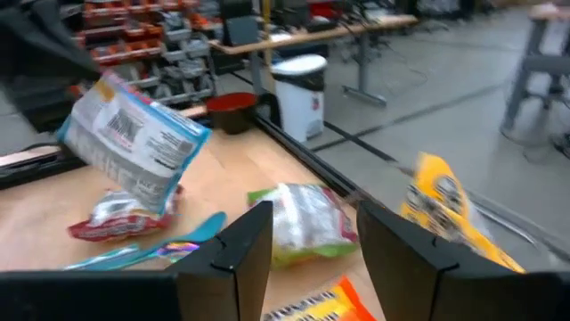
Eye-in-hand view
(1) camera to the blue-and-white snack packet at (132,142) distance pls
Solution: around 0.271 m
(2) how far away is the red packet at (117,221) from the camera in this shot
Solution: around 0.360 m
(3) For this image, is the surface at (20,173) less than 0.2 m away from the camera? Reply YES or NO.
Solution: NO
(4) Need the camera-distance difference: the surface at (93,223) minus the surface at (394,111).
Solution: around -2.353 m
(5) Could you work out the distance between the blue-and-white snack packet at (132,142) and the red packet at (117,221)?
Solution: around 0.146 m
